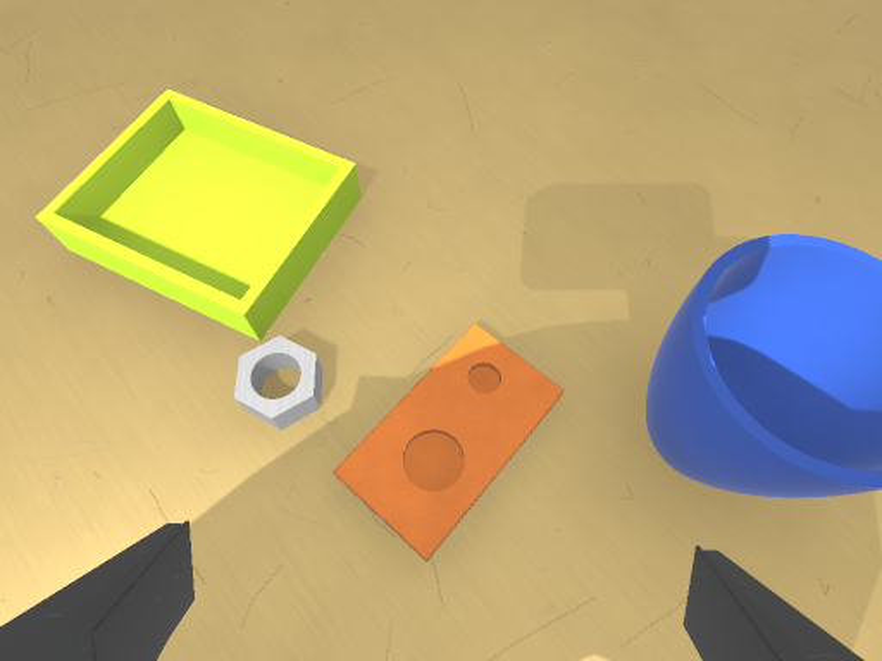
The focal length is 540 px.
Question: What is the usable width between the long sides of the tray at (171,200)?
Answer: about 2.6 inches

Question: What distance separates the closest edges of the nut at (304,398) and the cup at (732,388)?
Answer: about 4.2 inches

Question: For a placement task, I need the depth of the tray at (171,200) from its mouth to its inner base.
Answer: about 0.6 inches

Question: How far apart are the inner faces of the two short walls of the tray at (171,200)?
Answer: about 3.2 inches

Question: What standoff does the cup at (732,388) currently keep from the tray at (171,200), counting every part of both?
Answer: about 5.0 inches

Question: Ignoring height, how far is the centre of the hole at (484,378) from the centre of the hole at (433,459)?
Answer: about 1.3 inches

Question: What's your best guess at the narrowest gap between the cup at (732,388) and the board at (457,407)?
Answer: about 1.0 inches

